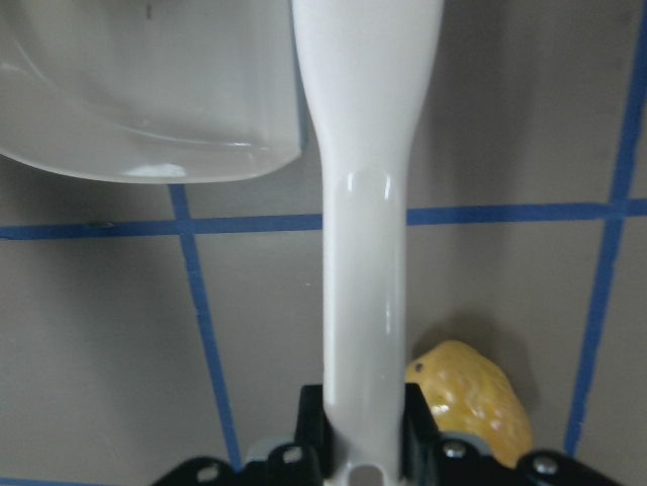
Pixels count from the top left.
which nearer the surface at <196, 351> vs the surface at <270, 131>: the surface at <270, 131>
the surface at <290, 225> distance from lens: 27.1 cm
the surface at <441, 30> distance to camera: 21.9 cm
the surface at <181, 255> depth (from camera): 28.9 cm
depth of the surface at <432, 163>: 24.5 cm
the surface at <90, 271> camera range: 30.3 cm
